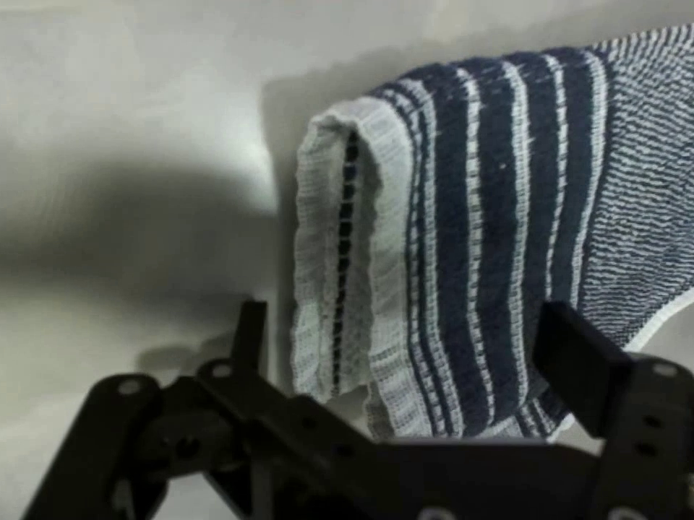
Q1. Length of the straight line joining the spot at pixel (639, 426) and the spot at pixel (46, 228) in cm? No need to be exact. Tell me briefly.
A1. Around 12 centimetres.

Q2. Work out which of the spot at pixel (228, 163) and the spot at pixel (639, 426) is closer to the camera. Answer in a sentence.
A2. The spot at pixel (639, 426) is nearer.

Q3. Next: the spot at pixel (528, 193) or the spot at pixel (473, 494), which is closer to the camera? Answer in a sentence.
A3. The spot at pixel (473, 494) is the nearer one.

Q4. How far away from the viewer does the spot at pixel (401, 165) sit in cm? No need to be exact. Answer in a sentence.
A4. The depth is 14 centimetres.

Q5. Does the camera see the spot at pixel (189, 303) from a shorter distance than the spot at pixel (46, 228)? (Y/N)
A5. N.

